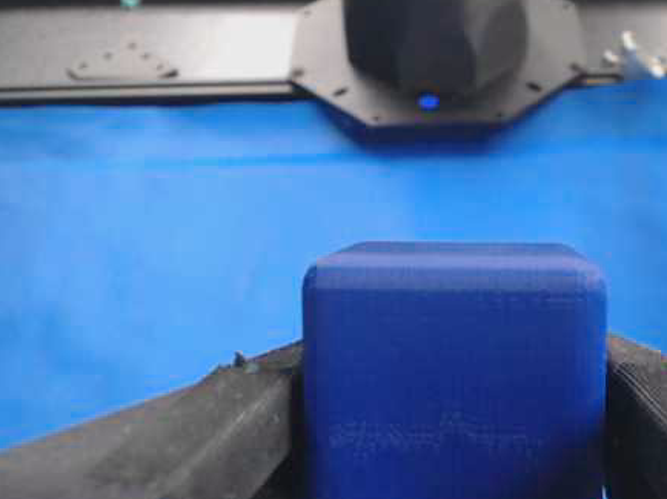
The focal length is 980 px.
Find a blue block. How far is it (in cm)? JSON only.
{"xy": [452, 392], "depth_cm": 13.7}
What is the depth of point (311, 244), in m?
0.566
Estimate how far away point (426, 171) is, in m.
0.608
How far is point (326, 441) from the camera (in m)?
0.139
